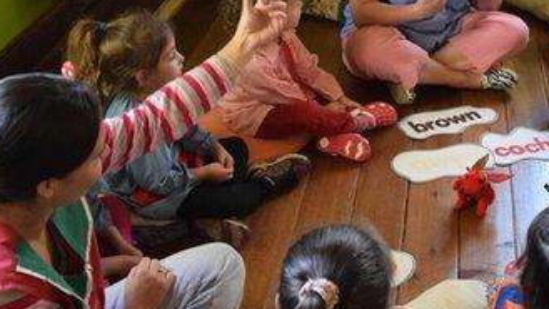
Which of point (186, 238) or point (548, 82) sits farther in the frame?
point (548, 82)

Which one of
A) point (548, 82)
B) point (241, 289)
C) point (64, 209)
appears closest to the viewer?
point (64, 209)

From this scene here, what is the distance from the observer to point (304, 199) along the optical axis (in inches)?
82.0

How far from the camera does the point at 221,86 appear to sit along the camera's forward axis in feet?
4.69

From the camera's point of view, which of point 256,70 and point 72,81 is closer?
point 72,81

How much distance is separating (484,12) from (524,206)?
79 cm

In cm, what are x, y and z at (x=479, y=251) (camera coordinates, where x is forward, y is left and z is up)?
(187, -48, -22)

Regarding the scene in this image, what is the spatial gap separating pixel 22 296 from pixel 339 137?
1329 millimetres

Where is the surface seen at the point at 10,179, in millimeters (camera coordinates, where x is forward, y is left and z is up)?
(1025, 317, -30)

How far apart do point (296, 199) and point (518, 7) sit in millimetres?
1392

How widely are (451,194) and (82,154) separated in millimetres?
1224

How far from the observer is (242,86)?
2.22 meters

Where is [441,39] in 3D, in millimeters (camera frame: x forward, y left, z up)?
(2520, -522, 360)

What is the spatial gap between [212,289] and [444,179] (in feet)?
2.74

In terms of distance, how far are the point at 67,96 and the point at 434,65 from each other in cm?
162

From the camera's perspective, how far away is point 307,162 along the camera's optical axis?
217 centimetres

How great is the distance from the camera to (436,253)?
188 cm

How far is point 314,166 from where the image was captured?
2206 millimetres

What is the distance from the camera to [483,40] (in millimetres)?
2477

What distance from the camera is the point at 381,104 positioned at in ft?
7.83

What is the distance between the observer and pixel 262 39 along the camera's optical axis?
144 cm

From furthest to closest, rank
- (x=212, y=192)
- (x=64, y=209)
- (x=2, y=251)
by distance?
(x=212, y=192) > (x=64, y=209) > (x=2, y=251)

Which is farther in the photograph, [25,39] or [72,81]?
[25,39]
